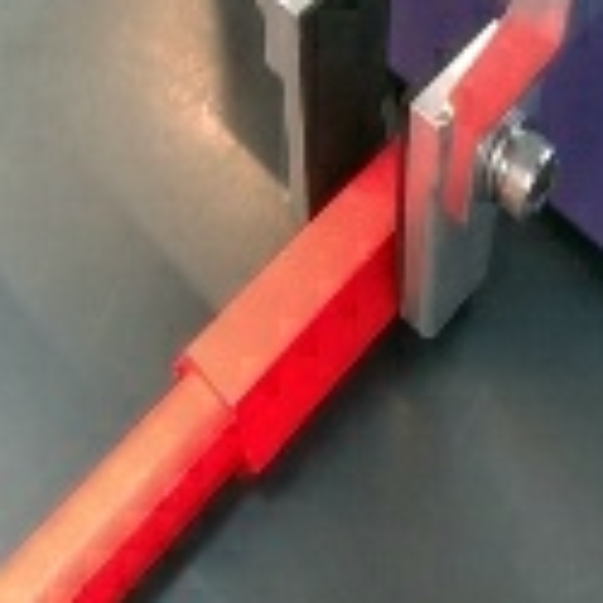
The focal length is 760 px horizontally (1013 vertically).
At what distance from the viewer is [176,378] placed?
14.6 centimetres

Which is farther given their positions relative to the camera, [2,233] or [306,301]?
[2,233]

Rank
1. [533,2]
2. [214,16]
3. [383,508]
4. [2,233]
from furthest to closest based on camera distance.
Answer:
[214,16] > [2,233] > [383,508] > [533,2]

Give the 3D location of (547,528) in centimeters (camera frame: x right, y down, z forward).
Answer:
(4.4, 3.0, 13.0)

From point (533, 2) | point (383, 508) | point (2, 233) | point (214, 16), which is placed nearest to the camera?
point (533, 2)

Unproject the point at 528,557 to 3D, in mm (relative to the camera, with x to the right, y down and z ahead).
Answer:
(40, 34, 128)

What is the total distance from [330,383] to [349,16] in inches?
1.99

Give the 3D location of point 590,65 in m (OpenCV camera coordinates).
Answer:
(0.053, -0.032, 0.138)

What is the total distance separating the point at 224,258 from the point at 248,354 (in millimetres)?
31

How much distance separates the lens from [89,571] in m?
0.125

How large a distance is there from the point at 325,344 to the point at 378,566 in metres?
0.032

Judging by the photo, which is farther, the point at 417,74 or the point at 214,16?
the point at 214,16

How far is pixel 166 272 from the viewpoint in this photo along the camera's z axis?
15.9 centimetres

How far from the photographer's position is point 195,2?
0.656 feet

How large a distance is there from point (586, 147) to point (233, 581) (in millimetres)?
91

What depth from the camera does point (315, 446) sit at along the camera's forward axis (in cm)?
13.9

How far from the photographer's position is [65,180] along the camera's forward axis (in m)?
0.172

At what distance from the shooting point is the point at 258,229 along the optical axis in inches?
6.45

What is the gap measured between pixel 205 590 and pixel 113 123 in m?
0.090

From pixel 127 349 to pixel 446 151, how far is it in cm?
6.9

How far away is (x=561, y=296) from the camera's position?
0.505 ft

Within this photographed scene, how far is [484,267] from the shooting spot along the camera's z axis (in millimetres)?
149

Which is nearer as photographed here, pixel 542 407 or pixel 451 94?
pixel 451 94
